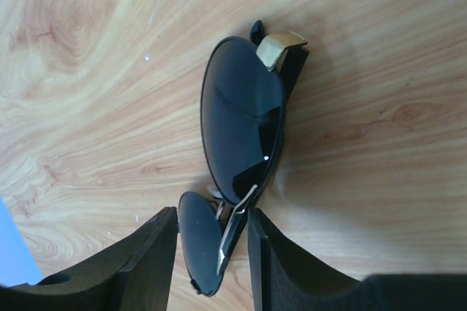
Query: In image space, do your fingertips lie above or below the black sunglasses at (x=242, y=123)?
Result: below
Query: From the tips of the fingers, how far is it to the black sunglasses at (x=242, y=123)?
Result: 5 cm
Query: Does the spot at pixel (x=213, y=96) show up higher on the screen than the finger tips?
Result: yes
